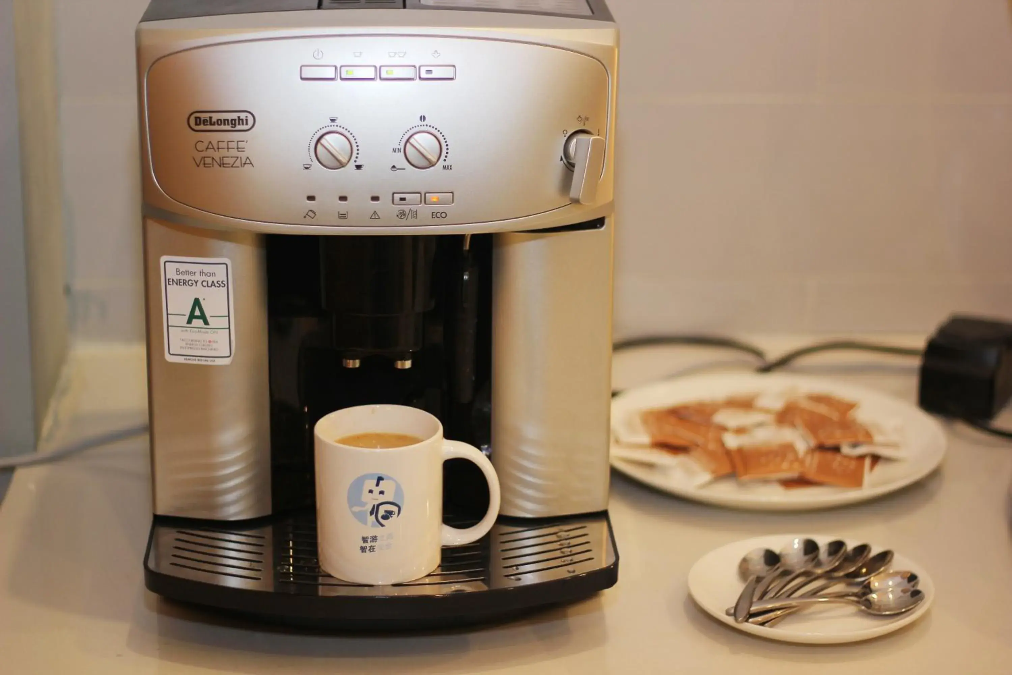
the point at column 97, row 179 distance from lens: 1415 millimetres
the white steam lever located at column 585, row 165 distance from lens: 937 millimetres
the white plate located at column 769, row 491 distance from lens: 1163 millimetres
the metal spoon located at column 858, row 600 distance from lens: 1009 millimetres
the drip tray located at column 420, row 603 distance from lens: 946 millimetres
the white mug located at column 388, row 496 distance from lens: 945 millimetres
